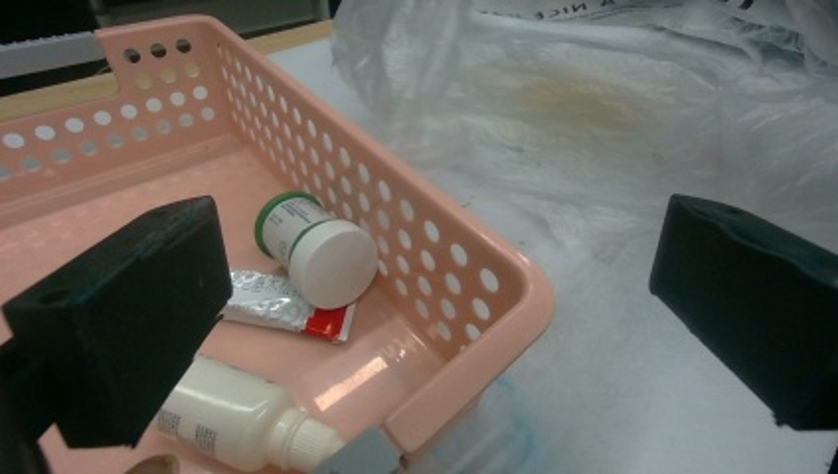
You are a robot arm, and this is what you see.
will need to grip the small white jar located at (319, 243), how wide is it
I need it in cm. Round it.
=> 3cm
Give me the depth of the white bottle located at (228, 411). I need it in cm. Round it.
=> 15cm
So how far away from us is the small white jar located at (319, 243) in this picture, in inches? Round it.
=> 7in
